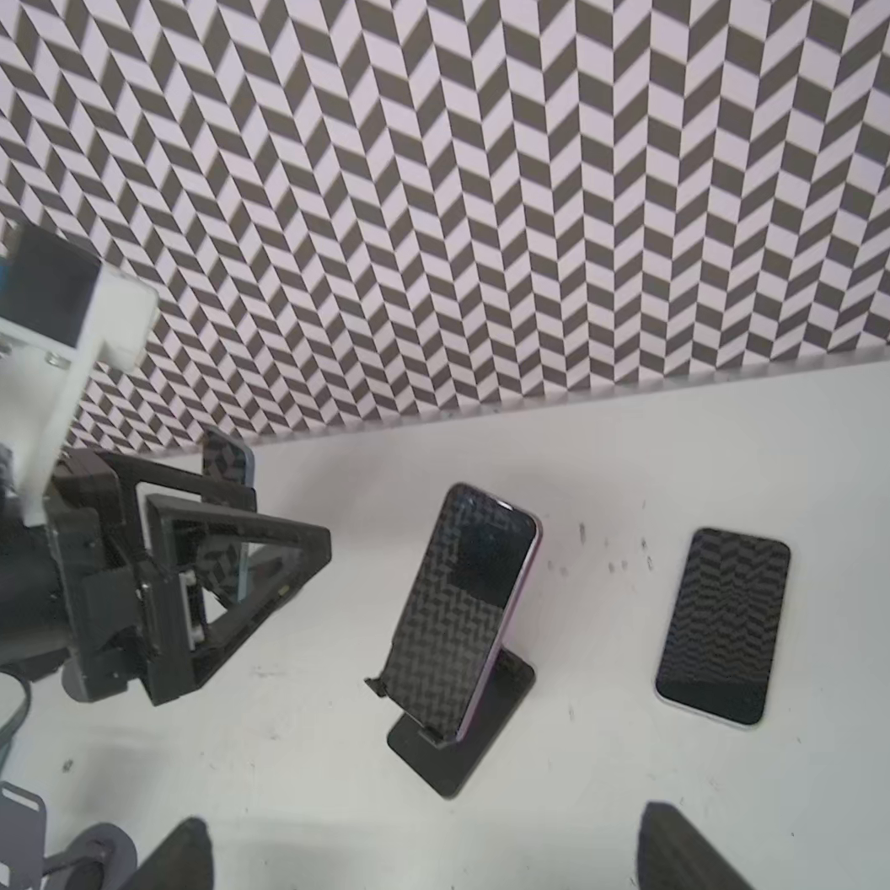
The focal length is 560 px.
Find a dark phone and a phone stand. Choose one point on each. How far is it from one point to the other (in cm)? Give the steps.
Dark phone: pixel (733, 581), depth ≈ 44.4 cm
Phone stand: pixel (442, 764), depth ≈ 42.4 cm
Offset in the image plane ≈ 26.2 cm
Depth offset = 44.4 − 42.4 = 2.0 cm
Straight-line distance = √(offset in the image plane² + depth offset²) = √(26.2² + 2.0²) = 26.3 cm
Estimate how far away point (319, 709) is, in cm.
47.9
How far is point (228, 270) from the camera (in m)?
0.552
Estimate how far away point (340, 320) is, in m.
0.580
